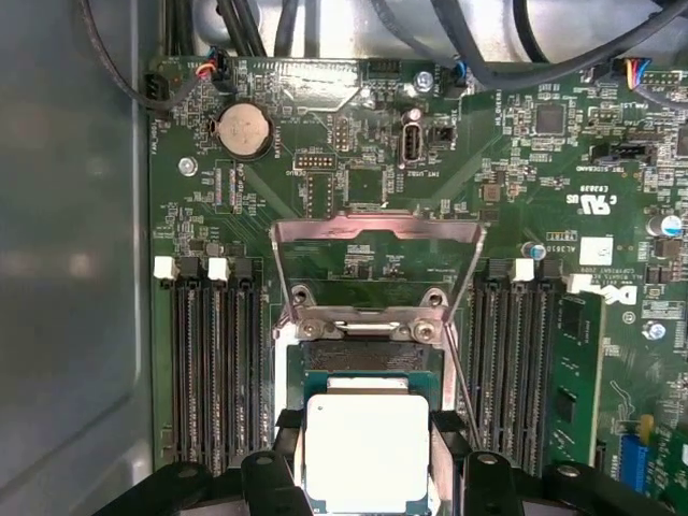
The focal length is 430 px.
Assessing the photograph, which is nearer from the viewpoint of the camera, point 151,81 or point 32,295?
point 32,295

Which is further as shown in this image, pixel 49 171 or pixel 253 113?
pixel 253 113

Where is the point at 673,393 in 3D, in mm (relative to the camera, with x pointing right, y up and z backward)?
(142, -56, -181)

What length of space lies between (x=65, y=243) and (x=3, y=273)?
25 millimetres

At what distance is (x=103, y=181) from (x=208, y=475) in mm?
106

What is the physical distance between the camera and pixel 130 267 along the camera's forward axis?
16.8 centimetres

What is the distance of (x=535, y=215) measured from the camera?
17.5 cm

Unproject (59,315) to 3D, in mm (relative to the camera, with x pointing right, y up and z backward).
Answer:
(-85, -16, -126)

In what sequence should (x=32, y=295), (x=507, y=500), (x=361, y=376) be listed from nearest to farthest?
1. (x=507, y=500)
2. (x=32, y=295)
3. (x=361, y=376)

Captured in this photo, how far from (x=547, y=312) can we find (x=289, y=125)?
130mm

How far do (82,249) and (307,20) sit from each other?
13.1 cm

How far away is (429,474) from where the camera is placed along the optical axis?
0.144m

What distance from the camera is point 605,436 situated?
0.183 m

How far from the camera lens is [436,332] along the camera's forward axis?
0.173m

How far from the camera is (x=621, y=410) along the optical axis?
0.182 meters

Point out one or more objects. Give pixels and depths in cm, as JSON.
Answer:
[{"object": "square processor socket", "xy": [366, 355], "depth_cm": 15.8}]

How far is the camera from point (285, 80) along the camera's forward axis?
171 millimetres

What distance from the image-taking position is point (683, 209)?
0.572 ft
